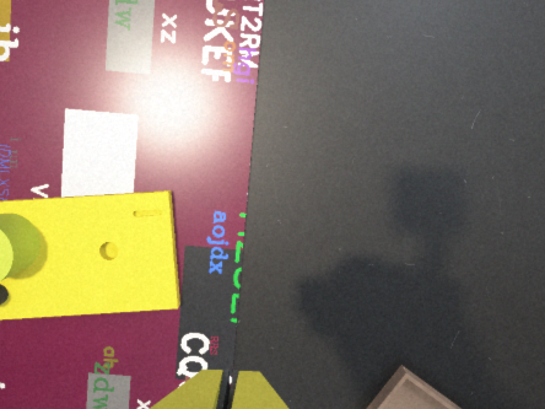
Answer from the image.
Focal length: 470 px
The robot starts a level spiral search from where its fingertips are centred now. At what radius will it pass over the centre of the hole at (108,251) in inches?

4.3 inches

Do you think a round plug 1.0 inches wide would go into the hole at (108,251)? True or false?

False

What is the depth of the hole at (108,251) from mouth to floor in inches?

0.3 inches

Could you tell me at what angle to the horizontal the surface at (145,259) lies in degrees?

0°

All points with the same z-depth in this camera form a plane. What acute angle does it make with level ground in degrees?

8°

